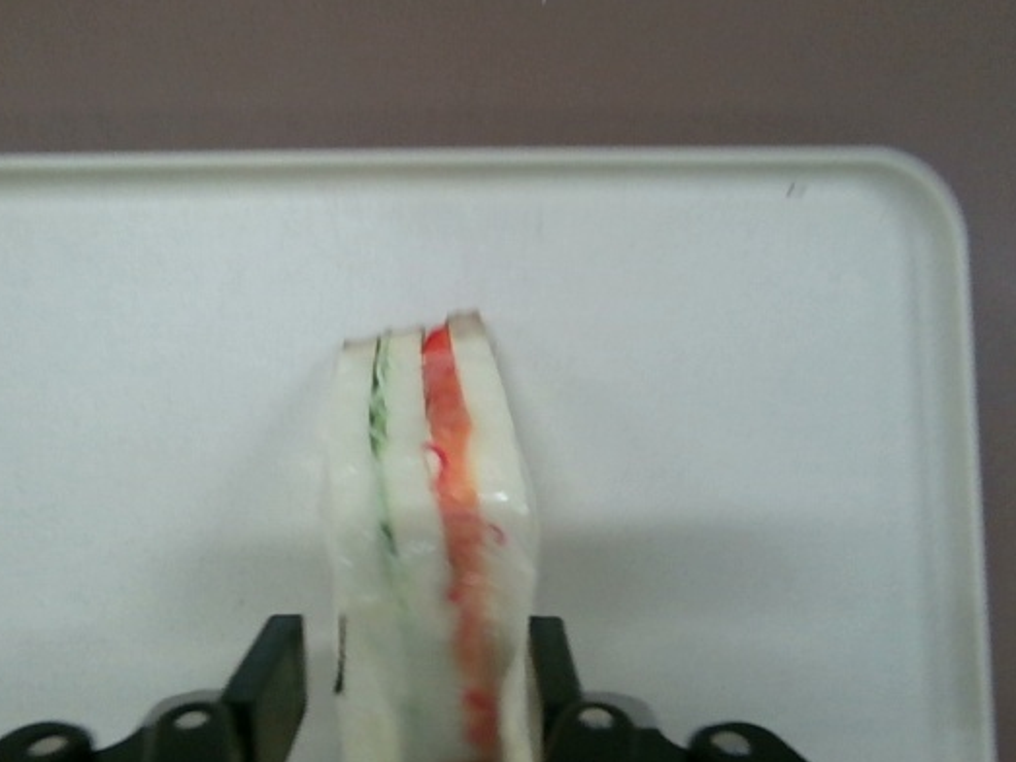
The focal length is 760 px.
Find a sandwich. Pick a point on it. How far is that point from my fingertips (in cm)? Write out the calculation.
Where the fingertips would meet: at (419, 652), depth ≈ 16.3 cm
Sandwich: at (434, 578), depth ≈ 16.3 cm
Ahead = object depth - fingertip depth = 16.3 - 16.3 = 0.0 cm
Right of the fingertips ≈ 0.3 cm
Down from the fingertips ≈ -1.6 cm
Total distance = √(ahead² + right² + down²) = √(0.0² + 0.3² + (-1.6)²) = 1.6 cm
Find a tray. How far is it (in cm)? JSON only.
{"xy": [82, 323], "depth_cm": 23.3}
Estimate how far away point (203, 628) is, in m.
0.23
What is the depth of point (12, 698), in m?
0.23
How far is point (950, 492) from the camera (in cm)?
26.5
